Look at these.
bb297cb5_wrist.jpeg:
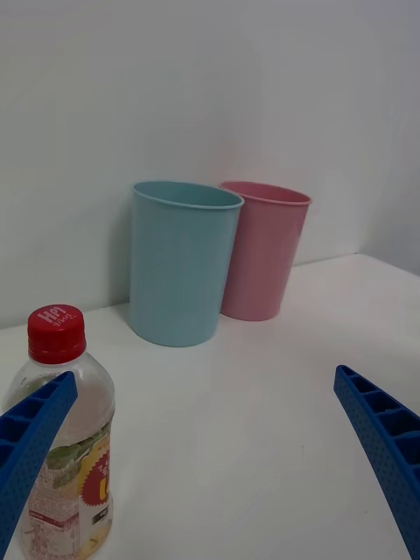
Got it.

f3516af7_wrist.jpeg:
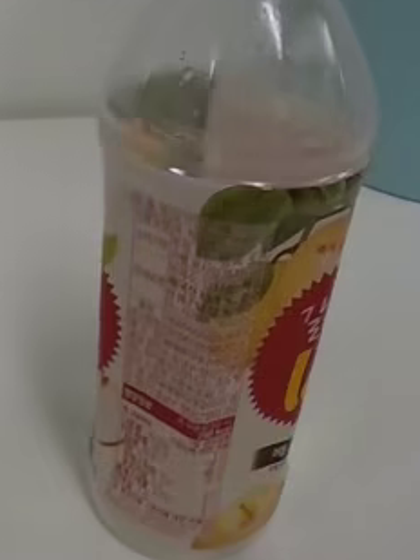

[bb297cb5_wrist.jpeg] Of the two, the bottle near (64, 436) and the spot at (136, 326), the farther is the spot at (136, 326).
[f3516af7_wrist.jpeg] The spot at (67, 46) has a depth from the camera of 49.0 centimeters.
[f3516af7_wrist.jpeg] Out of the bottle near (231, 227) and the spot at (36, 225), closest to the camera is the bottle near (231, 227).
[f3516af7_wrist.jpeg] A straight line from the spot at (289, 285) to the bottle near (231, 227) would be 2.6 centimeters long.
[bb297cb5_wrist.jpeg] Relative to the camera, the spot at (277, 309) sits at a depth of 66.5 centimeters.
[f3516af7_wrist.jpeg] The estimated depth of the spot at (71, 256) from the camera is 37.3 centimeters.
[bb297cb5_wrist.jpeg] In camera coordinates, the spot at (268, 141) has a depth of 66.6 centimeters.
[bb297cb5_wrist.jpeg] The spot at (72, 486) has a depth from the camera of 22.2 centimeters.
